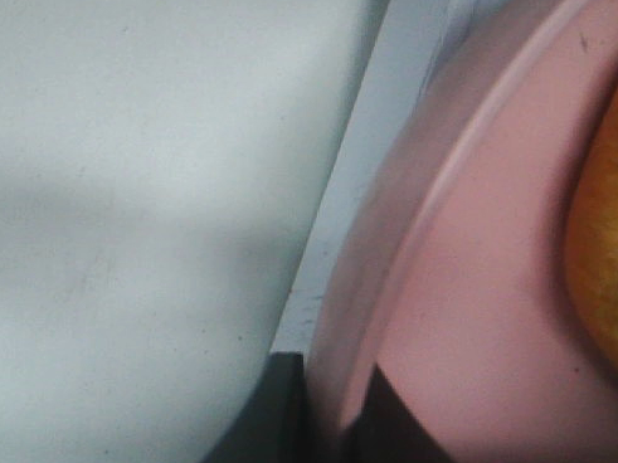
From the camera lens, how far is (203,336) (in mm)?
207

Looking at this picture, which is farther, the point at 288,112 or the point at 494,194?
the point at 288,112

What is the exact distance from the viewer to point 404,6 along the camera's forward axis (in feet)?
0.610

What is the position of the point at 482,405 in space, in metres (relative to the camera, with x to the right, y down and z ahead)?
(0.035, 0.036, 0.128)

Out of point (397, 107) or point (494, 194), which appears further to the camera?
point (397, 107)

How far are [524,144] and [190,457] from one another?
6.19 inches

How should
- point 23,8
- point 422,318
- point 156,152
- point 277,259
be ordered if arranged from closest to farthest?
1. point 422,318
2. point 23,8
3. point 156,152
4. point 277,259

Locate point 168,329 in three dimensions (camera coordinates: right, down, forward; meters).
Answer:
(-0.045, 0.031, 0.201)

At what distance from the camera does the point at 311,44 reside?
0.660ft

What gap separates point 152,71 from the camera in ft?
0.588

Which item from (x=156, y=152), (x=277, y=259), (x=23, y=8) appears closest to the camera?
(x=23, y=8)

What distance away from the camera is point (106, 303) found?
189 millimetres

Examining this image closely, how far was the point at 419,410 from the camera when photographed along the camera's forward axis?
121 millimetres

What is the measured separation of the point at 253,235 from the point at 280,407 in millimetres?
118

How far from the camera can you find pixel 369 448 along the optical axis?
0.082 meters

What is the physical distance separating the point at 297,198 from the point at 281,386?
4.65 inches

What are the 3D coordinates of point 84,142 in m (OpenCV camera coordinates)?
(-0.062, -0.025, 0.176)

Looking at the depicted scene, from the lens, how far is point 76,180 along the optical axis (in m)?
0.177

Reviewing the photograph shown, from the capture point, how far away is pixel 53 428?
0.190 m

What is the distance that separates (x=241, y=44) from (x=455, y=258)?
0.351 feet

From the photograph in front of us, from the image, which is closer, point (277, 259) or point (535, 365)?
point (535, 365)

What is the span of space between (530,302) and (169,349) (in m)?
0.119

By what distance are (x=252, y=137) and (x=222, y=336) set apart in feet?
0.219
